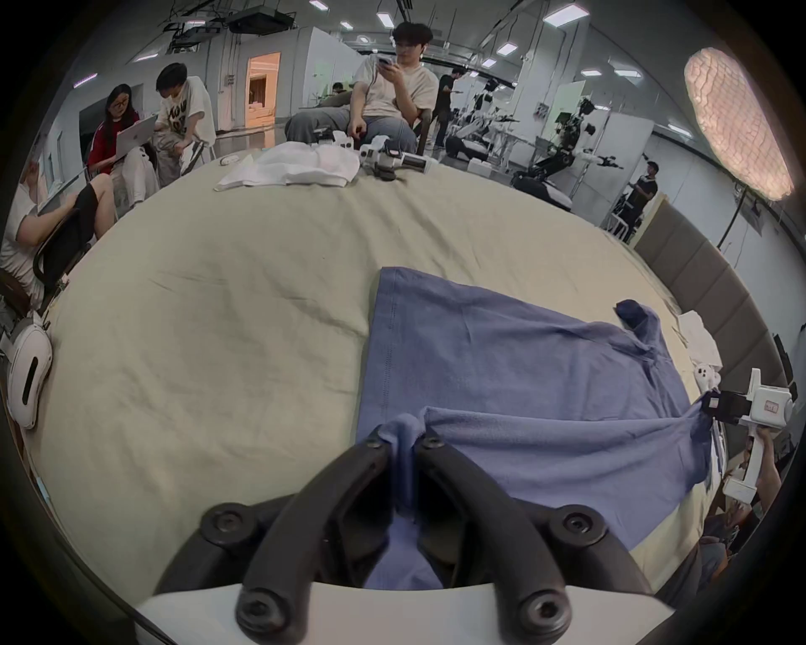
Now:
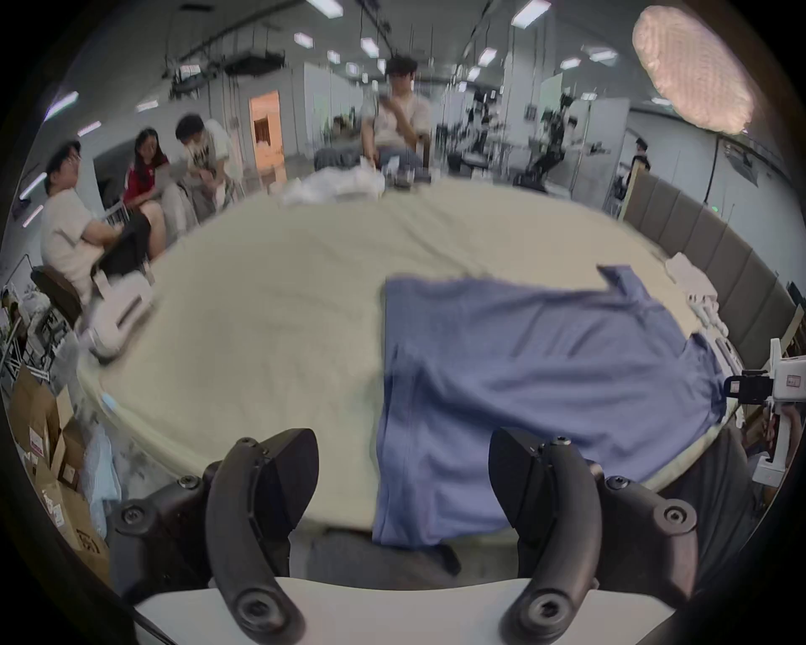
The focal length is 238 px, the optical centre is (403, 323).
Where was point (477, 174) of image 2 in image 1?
[474, 163]
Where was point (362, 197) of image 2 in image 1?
[321, 185]
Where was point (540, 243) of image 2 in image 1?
[568, 303]
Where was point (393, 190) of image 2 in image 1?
[371, 176]
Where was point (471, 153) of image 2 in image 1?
[471, 140]
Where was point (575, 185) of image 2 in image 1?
[576, 192]
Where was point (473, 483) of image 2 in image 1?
out of view
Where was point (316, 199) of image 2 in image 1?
[261, 181]
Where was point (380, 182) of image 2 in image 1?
[352, 166]
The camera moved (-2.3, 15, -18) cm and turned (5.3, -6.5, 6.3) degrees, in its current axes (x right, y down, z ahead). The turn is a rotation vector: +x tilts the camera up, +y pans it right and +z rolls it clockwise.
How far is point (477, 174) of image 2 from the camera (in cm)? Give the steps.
Match in image 1: (474, 163)
Lens distortion: too large to triangulate
Depth ≈ 299.2 cm
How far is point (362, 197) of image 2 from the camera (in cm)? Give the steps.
Match in image 1: (321, 185)
Lens distortion: too large to triangulate
Depth ≈ 63.7 cm
